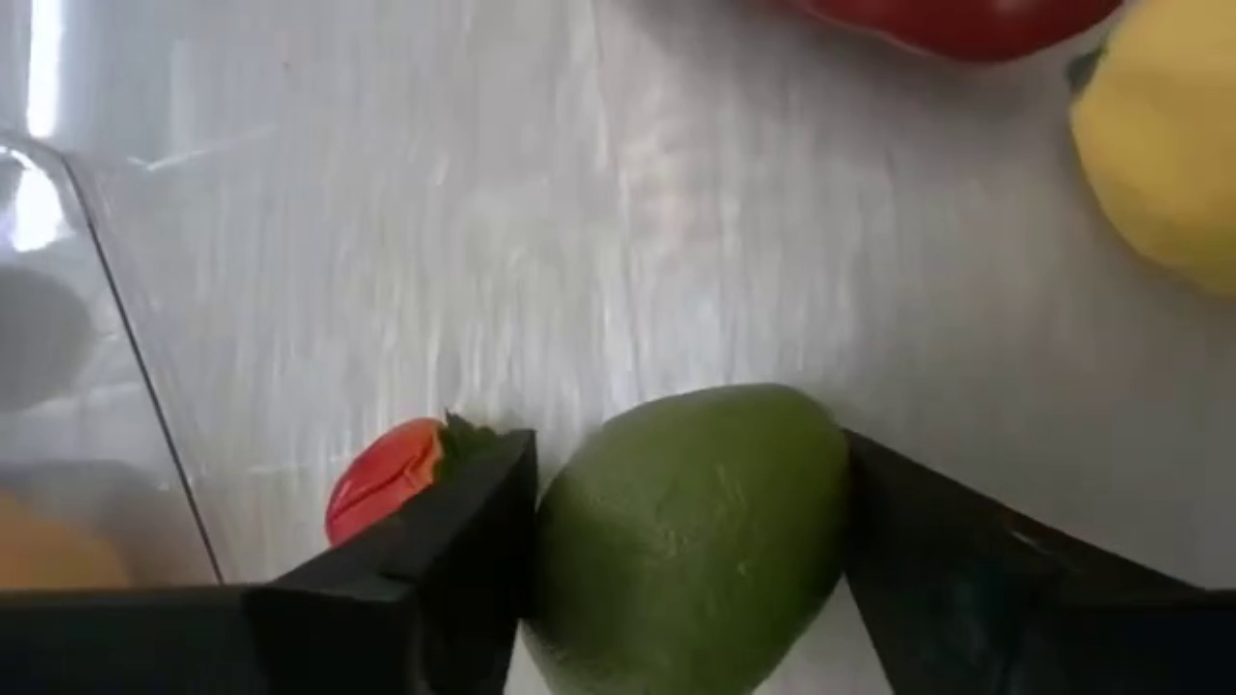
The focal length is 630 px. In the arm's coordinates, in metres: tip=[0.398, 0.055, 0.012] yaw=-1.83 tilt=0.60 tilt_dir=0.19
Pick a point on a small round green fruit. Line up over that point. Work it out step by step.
Small round green fruit: pixel (688, 531)
Where the gripper would land: (681, 462)
Offset right in the picture ≈ 0.007 m
Offset up in the picture ≈ -0.010 m
Picture right, in the arm's axes = (cos(yaw), sin(yaw)) = (cos(-1.83), sin(-1.83)) = (-0.256, -0.967)
Picture up, in the arm's axes = (-sin(yaw), cos(yaw)) = (0.967, -0.256)
Move = offset right * picture right + offset up * picture up = 0.007 * (-0.256, -0.967) + (-0.010) * (0.967, -0.256) = (-0.011, -0.004) m
Goal = tip + move = (0.398, 0.055) + (-0.011, -0.004) = (0.387, 0.051) m
Length of the move = sqrt((-0.011)^2 + (-0.004)^2) = 0.012 m
Lined up before moving (within 0.02 m)? 0.012 < 0.02, so yes
